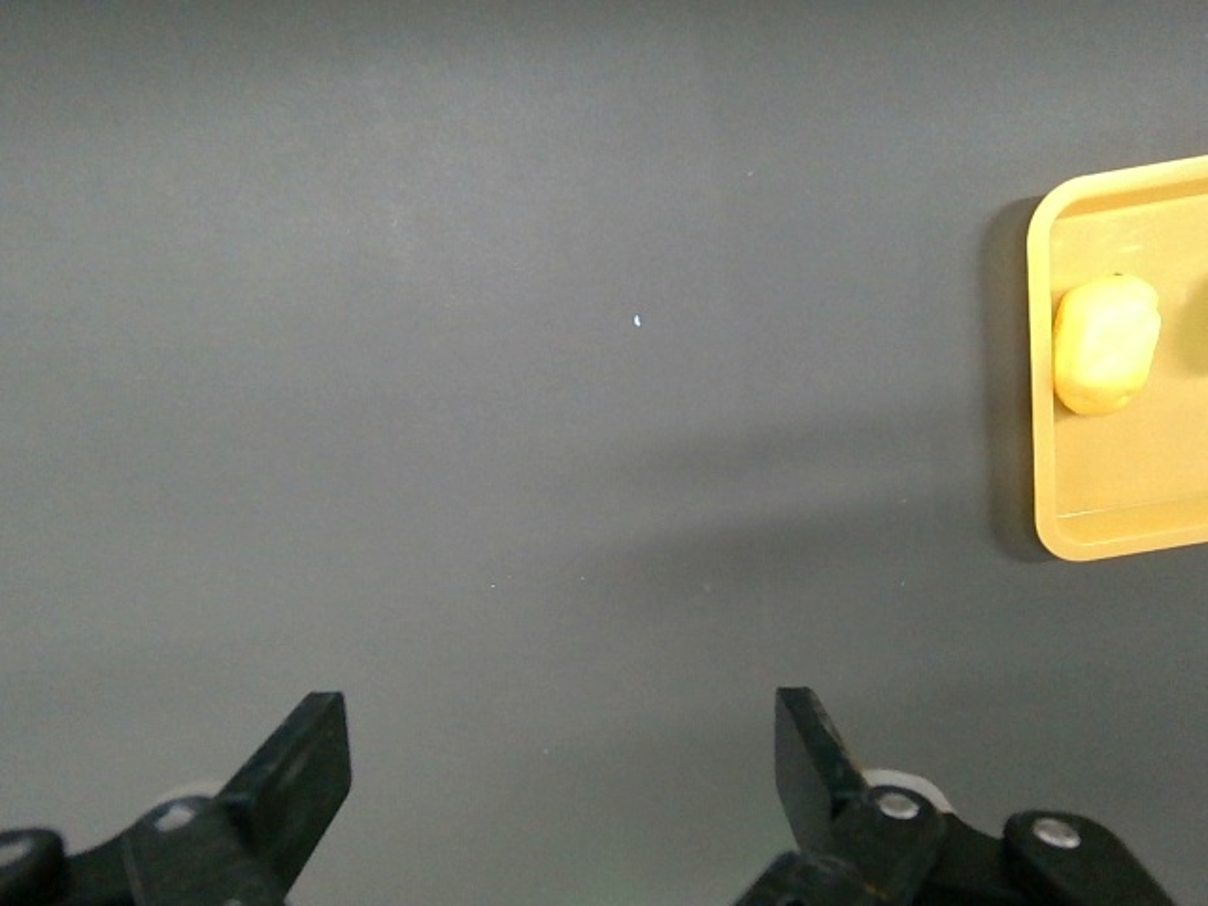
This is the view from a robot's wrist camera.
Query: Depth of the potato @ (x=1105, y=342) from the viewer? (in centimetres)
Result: approximately 46.3 cm
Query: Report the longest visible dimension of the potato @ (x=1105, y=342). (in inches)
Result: approximately 3.5 in
